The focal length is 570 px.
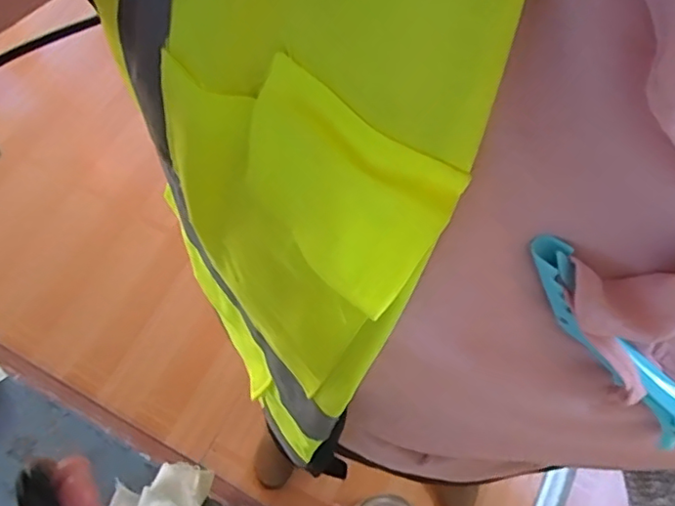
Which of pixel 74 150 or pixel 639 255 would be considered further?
pixel 74 150

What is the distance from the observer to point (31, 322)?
1403 mm

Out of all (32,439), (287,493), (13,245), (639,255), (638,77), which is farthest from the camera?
(13,245)

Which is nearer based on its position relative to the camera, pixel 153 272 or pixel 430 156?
pixel 430 156

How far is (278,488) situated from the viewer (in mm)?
1275

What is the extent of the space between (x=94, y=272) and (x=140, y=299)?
0.494 feet

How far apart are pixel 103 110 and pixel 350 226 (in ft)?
5.21

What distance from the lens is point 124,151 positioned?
1615 millimetres

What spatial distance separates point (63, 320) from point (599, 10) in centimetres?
151.1

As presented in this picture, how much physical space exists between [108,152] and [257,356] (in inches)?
55.62

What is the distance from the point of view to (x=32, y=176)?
1.46 meters

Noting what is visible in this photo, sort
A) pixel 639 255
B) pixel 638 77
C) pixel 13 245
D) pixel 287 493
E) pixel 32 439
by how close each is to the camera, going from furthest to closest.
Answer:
1. pixel 13 245
2. pixel 287 493
3. pixel 32 439
4. pixel 639 255
5. pixel 638 77

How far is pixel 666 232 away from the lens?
185 millimetres

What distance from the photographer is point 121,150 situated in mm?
1610

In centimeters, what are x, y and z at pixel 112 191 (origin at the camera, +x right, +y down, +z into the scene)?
(-63.1, -17.1, 158.3)

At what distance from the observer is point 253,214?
0.690ft

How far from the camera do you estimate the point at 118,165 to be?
1.60 metres

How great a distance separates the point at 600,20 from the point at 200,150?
0.438 feet

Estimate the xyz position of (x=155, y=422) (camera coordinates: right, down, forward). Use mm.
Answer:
(-434, 404, 1347)

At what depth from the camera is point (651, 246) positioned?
0.628ft

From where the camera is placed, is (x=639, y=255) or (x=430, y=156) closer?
(x=430, y=156)

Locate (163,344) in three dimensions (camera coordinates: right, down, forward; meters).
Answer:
(-0.444, 0.233, 1.441)

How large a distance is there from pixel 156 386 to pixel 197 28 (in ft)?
4.42
